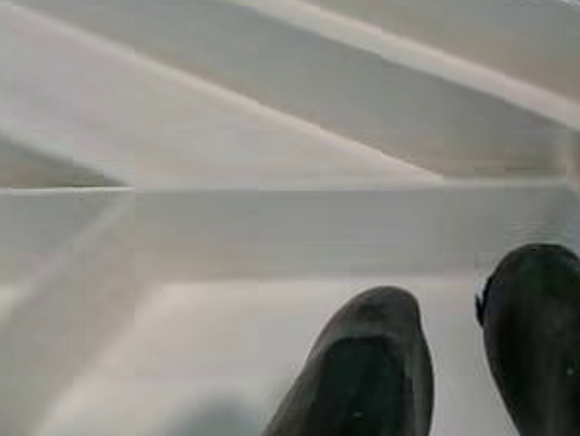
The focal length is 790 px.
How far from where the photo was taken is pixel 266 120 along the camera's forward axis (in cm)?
19.6

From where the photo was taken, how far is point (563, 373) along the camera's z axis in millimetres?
72

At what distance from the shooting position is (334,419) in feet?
0.225

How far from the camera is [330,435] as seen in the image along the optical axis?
0.067 meters

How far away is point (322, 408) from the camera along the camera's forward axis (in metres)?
0.070
